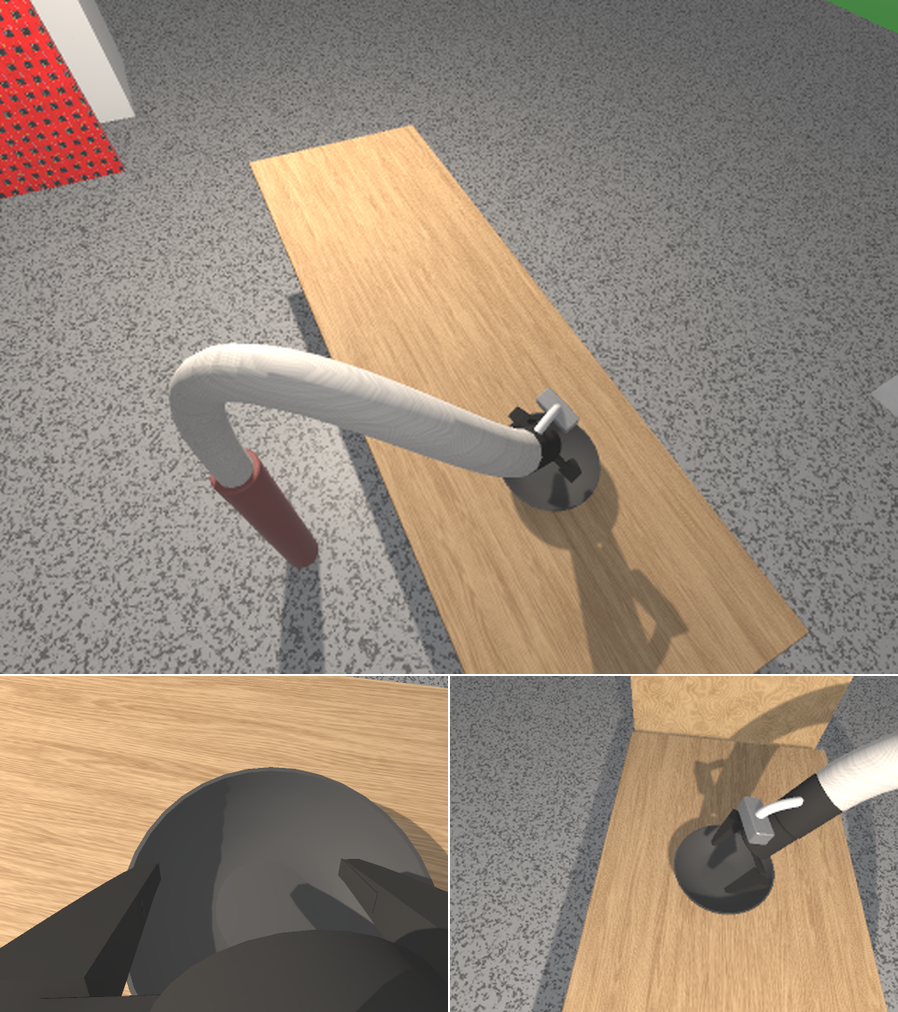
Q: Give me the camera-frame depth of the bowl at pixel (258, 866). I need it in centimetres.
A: 21.0 centimeters
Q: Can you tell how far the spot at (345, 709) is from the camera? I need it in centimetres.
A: 25.1 centimeters
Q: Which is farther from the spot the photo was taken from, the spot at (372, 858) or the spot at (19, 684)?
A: the spot at (19, 684)
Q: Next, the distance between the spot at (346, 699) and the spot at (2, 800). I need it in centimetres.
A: 35.4 centimeters
